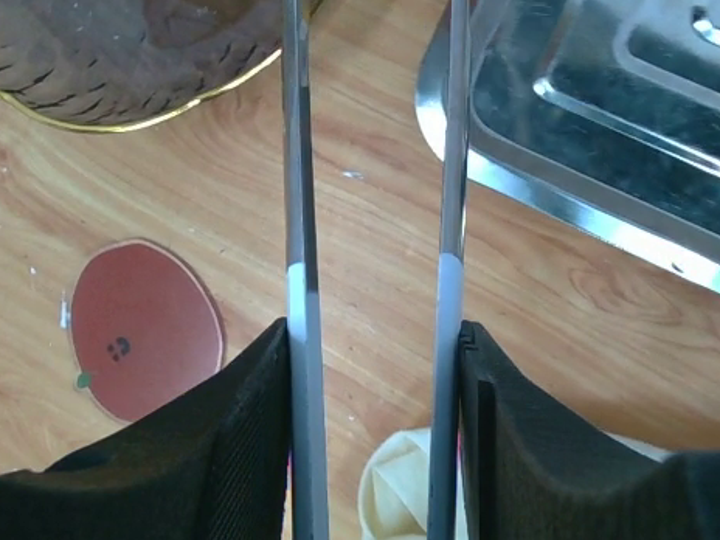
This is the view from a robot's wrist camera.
In camera coordinates, point <647, 207> has a depth of 25.1 cm.
Point <528, 326> has a depth from the camera of 26.9 cm.
The depth of point <255, 491> is 9.8 cm.
The camera depth at point <93, 124> is 27.6 cm.
Point <688, 380> has a depth from the camera of 25.3 cm.
The camera sees point <602, 424> at a depth of 26.4 cm.
